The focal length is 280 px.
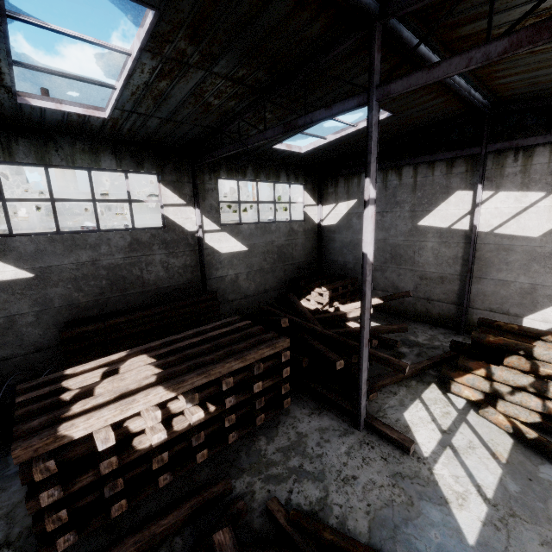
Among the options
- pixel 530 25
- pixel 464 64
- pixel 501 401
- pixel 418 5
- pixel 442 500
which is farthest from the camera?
pixel 501 401

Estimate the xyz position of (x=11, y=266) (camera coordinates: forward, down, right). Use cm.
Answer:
(810, -29, -776)

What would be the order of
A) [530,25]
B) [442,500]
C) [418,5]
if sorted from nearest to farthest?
[530,25] → [418,5] → [442,500]

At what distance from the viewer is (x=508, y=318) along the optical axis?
34.7ft

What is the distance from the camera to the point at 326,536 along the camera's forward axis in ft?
13.9

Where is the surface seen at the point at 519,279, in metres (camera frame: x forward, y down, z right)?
(10.13, 0.14, 8.95)

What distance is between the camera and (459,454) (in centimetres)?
598

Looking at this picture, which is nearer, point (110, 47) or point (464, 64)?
point (464, 64)

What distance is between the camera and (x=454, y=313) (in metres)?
11.9

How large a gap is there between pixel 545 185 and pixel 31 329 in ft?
56.7

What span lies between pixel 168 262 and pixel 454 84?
10.9 meters

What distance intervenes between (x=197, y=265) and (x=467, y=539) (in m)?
11.0

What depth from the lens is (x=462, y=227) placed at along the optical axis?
36.8 feet

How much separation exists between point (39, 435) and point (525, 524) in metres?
7.95

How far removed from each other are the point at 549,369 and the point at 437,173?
325 inches

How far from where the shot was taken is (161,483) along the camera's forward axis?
521cm

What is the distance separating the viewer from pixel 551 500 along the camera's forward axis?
497 cm

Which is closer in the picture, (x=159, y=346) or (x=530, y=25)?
(x=530, y=25)

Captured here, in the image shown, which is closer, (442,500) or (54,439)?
(54,439)

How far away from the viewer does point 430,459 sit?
19.3 feet

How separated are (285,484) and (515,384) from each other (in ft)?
19.9

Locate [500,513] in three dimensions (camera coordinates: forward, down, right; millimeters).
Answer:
(4785, 4120, 3895)

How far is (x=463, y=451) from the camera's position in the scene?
19.8 feet
